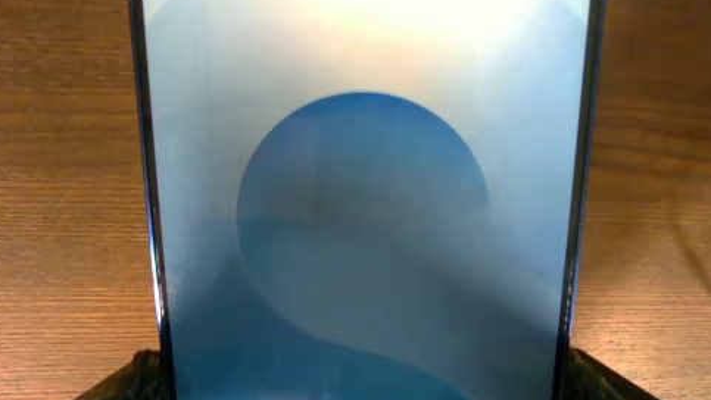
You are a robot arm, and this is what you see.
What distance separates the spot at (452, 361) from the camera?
8.4 centimeters
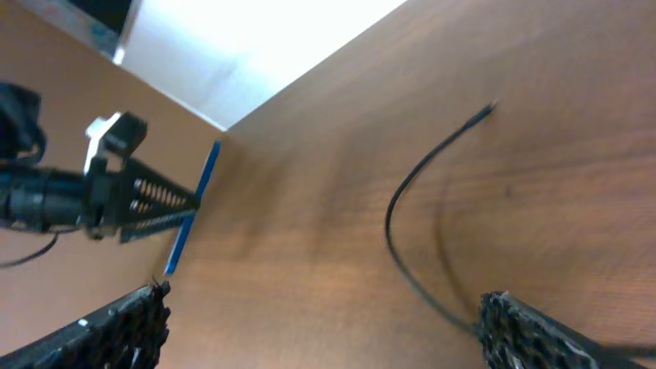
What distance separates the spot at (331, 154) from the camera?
47.5 centimeters
